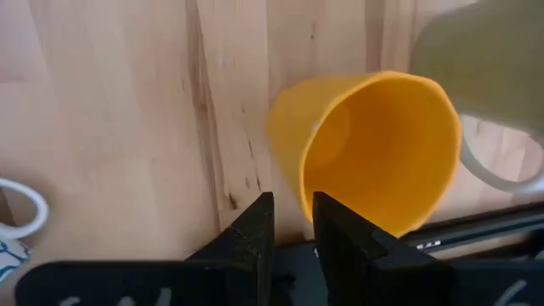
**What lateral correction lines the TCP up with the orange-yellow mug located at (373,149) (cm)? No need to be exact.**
right by 6 centimetres

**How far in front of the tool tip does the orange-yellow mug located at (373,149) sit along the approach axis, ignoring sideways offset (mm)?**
90 millimetres

